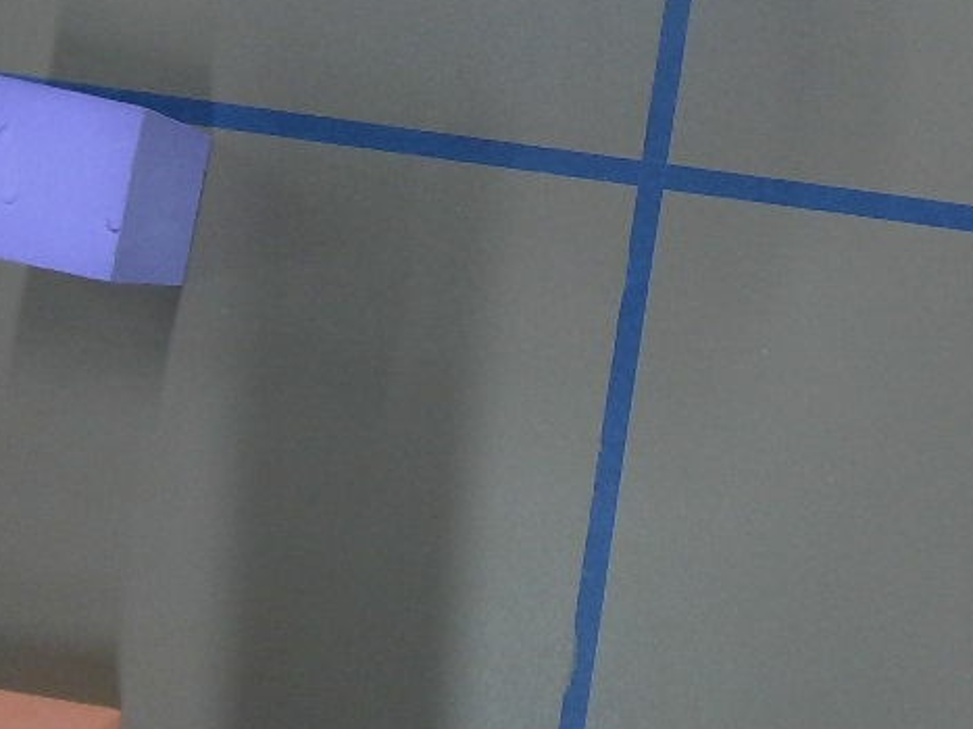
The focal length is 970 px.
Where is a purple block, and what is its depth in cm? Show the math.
Location: (69, 182)
Opposite edges: (58, 268), (93, 97)
Apparent size = √((93 − 58)² + (268 − 97)²) = 175 px
Real size ≈ 5.9 cm
Distance = focal length × real size / apparent size = 970 × 5.9 / 175 = 32.7 cm
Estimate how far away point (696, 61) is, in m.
0.379
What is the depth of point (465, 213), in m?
0.381
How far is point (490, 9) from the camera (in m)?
0.380
